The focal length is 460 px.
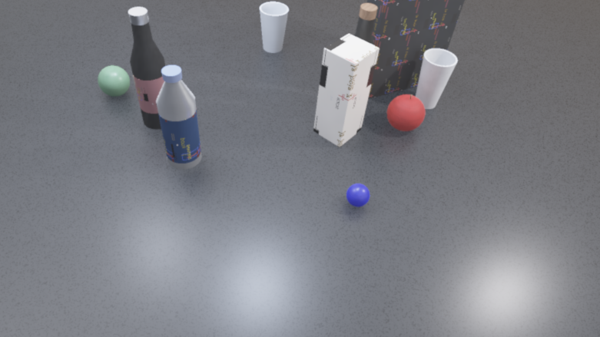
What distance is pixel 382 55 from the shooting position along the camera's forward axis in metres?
0.94

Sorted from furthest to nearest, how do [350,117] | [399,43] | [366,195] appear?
1. [399,43]
2. [350,117]
3. [366,195]

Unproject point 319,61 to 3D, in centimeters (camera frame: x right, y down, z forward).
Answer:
(4.6, -25.9, 111.1)

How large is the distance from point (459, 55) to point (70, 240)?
38.63 inches

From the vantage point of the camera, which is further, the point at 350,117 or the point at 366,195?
the point at 350,117

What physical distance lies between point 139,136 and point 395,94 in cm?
55.8

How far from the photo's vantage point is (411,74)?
1.03m

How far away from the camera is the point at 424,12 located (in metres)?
0.92

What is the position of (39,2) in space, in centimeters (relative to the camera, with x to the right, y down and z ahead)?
(-69.5, -44.3, 121.2)

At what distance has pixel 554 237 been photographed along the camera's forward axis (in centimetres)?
78.4

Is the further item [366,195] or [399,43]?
[399,43]

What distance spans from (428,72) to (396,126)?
0.432 feet

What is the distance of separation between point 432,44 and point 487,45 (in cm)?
31.7

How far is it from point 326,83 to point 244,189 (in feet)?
0.80

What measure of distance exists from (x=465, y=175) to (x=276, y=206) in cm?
36.6

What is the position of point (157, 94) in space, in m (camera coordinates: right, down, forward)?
(-0.265, -0.136, 0.843)

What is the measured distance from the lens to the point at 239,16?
1.24 meters

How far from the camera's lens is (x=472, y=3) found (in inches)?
54.65

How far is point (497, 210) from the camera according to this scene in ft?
2.68

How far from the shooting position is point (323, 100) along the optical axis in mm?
862

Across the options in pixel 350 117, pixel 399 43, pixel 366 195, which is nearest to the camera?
pixel 366 195

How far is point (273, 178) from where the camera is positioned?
830mm
